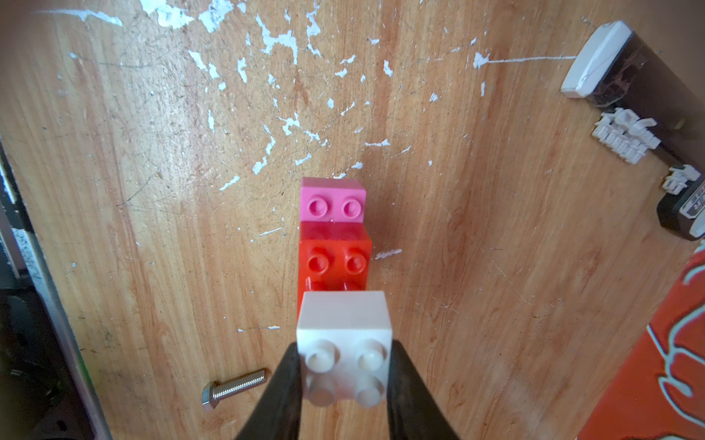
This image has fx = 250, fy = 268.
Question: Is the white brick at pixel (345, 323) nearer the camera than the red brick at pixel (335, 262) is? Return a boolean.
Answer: True

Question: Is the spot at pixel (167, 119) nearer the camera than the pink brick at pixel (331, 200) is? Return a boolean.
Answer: False

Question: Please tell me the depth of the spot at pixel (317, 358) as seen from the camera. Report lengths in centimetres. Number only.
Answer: 8.2

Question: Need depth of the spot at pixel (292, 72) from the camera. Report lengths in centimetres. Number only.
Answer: 18.2

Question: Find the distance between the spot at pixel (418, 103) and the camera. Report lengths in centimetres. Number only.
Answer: 20.3

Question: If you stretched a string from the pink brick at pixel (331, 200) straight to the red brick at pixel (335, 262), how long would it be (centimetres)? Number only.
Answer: 2.8

